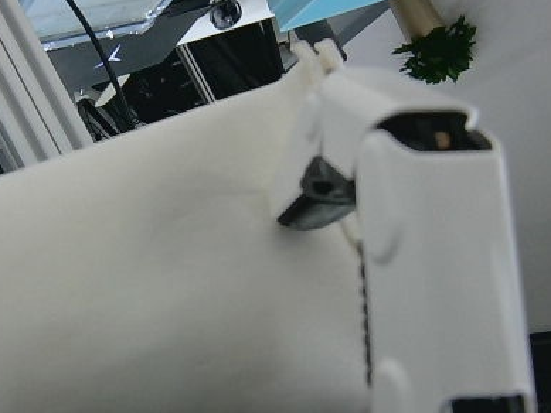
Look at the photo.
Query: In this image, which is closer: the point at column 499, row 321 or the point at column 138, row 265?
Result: the point at column 499, row 321
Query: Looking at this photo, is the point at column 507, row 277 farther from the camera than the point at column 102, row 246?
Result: nope
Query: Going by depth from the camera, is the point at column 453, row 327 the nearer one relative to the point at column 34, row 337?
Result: yep
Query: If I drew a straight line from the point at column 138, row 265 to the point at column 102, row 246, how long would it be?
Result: 9 mm
